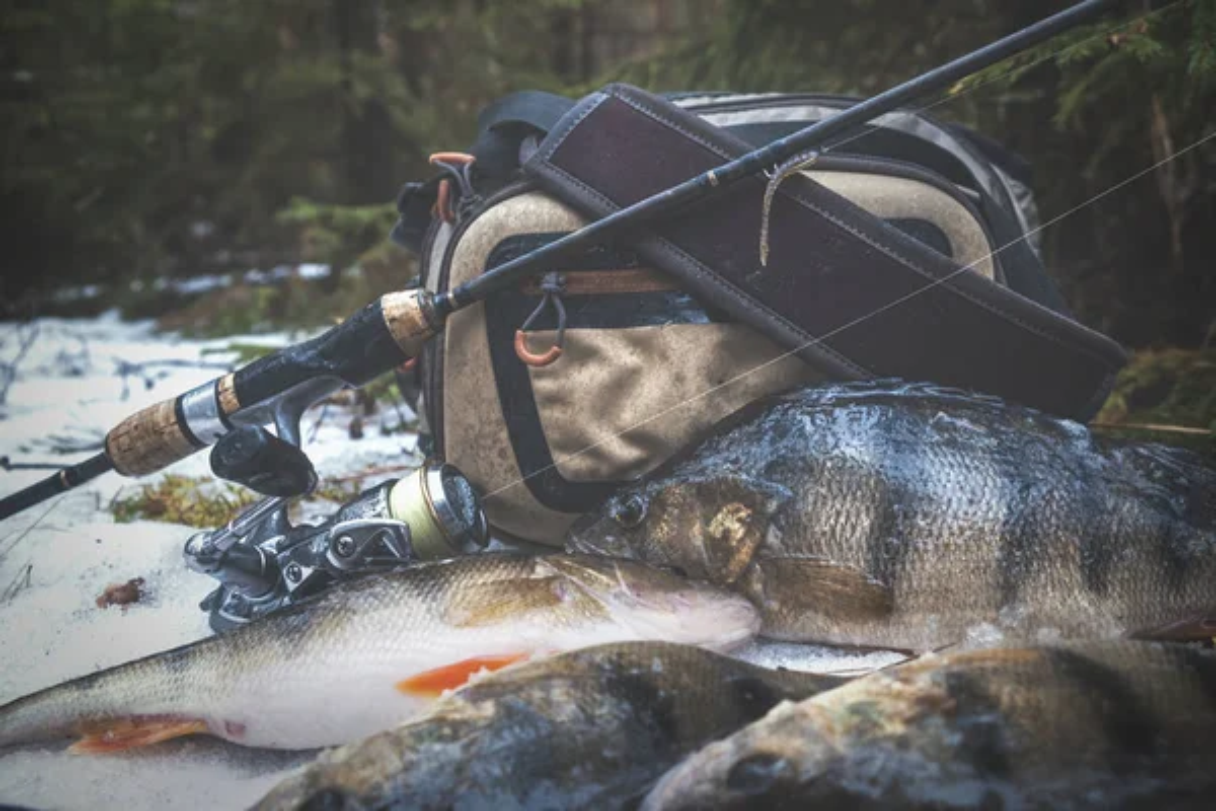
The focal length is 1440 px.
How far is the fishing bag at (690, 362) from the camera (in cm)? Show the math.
Endpoints: (419, 363), (1035, 216)
True size ~ 32.2 cm
Size in the image = sqrt((1035 - 419)**2 + (363 - 216)**2) = 633 px
Depth = focal length * true size / size in the image = 1440 * 32.2 / 633 = 73.3 cm
